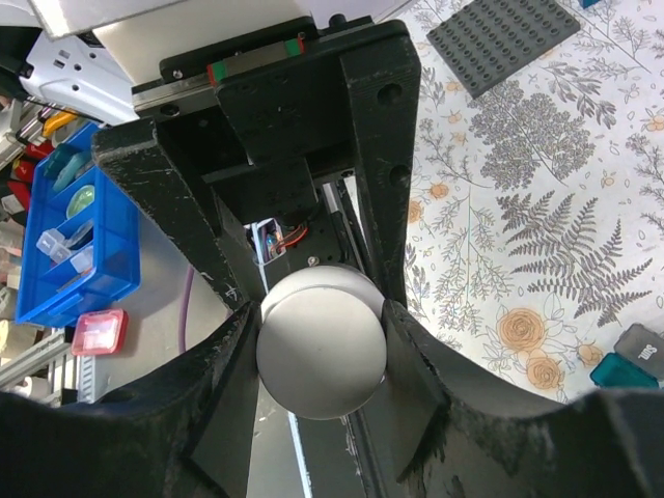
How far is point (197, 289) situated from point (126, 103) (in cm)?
29.3

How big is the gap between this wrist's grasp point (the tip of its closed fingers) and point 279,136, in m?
0.063

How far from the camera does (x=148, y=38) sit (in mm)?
127

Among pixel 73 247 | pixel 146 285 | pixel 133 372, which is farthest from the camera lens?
pixel 73 247

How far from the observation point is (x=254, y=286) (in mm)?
185

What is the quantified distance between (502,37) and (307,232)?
32.4cm

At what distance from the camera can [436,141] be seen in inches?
20.72

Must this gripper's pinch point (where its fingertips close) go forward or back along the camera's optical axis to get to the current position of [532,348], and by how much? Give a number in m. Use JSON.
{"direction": "forward", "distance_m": 0.249}

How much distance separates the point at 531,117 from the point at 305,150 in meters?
0.390

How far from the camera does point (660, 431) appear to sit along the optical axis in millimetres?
32

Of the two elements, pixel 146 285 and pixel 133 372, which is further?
pixel 146 285

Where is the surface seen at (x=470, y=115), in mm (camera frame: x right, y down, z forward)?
(158, -152, 515)

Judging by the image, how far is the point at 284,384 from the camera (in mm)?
130

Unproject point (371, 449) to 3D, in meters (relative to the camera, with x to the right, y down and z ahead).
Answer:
(0.039, 0.196, 0.435)

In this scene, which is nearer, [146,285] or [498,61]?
[498,61]

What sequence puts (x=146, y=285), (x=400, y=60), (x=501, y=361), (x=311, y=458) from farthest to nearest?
(x=146, y=285) > (x=311, y=458) > (x=501, y=361) > (x=400, y=60)

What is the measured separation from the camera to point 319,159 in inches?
7.59

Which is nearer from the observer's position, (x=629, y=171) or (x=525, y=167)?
(x=629, y=171)

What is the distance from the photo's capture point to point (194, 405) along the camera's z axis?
0.217 ft

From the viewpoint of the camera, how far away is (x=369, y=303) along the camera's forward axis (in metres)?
0.137

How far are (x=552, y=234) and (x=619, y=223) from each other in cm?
5.5

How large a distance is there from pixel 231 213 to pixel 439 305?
1.021 feet

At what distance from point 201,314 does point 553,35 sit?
21.34 inches

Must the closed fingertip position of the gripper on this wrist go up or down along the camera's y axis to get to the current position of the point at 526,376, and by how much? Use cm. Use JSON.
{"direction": "down", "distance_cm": 9.1}

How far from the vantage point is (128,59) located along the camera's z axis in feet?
0.434

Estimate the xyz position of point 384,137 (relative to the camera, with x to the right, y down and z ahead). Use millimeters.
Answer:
(17, -36, 147)

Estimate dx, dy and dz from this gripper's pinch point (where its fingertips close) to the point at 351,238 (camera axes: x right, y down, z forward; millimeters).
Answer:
(25, -33, 382)
